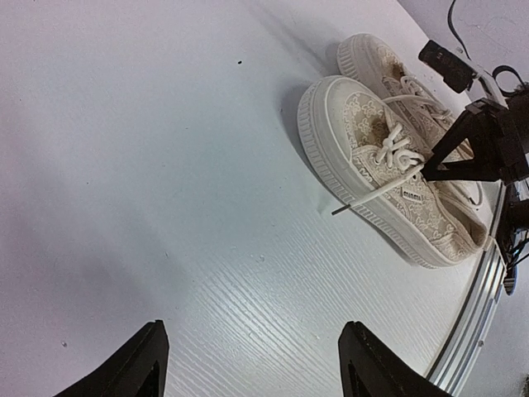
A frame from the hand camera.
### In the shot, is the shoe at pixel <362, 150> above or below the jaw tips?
Above.

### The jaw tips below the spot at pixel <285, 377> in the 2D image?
No.

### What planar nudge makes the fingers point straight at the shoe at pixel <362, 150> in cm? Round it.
9cm to the right; 2cm up.

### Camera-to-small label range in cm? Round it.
Around 24cm.

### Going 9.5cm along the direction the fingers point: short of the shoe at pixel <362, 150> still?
Yes.

